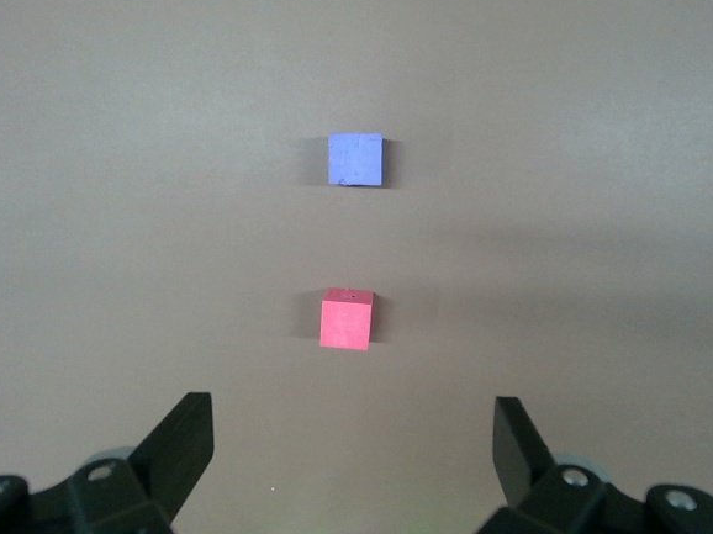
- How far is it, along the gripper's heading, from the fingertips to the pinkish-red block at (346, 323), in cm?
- 41.3 cm.
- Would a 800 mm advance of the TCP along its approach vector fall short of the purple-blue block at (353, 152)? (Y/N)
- N.
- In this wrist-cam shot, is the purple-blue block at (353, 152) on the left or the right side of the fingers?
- Left.
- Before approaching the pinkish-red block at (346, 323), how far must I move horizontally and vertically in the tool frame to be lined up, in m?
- Left: 0.036 m, down: 0.072 m.
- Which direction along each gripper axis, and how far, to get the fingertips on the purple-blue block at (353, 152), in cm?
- Left: 2.5 cm, up: 13.2 cm, forward: 39.9 cm.
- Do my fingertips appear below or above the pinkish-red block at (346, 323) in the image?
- Below.
